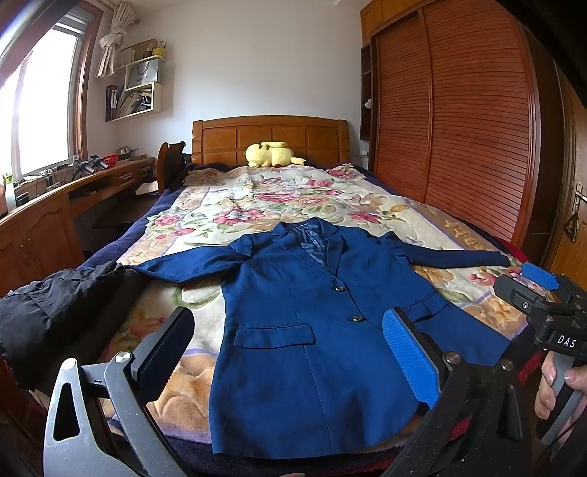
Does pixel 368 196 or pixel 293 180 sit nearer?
pixel 368 196

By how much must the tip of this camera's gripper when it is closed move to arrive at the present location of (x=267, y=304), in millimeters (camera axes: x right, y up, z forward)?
(-39, -76, 288)

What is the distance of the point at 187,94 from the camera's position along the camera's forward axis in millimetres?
1595

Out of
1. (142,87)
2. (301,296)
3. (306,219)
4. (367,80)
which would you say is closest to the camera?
(301,296)

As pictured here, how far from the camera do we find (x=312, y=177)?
154.0cm

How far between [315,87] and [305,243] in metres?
1.842

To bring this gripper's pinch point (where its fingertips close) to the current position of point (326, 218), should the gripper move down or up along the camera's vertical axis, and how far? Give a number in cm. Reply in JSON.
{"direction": "up", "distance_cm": 13.7}

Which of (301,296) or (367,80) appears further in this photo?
(367,80)

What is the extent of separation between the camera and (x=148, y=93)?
1363mm

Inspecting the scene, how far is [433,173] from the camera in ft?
3.357

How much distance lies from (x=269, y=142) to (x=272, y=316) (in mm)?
1594

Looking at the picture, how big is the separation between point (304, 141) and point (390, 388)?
6.505ft

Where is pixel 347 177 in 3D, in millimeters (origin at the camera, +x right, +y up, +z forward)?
(466, 538, 1662)

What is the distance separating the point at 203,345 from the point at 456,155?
49.45 inches

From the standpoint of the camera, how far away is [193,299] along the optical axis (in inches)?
17.18

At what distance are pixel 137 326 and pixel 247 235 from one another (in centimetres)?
40.7

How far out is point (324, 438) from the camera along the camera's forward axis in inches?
7.09

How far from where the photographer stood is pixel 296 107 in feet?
5.926

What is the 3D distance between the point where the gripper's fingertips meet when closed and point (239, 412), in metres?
0.186

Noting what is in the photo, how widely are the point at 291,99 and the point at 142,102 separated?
1.375m

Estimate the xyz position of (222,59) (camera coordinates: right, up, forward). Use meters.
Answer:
(-0.602, 1.722, 1.493)

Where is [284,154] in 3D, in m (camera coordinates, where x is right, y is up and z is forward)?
(-0.028, 0.709, 1.656)

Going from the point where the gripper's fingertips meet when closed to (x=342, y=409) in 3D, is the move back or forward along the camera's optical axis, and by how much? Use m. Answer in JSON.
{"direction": "forward", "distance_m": 0.084}

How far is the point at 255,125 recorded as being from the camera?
69.86 inches

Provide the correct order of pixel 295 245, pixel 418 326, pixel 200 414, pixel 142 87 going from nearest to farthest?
pixel 200 414 < pixel 418 326 < pixel 295 245 < pixel 142 87

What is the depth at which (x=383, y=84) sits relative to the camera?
132.6 centimetres

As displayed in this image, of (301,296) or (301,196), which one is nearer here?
(301,296)
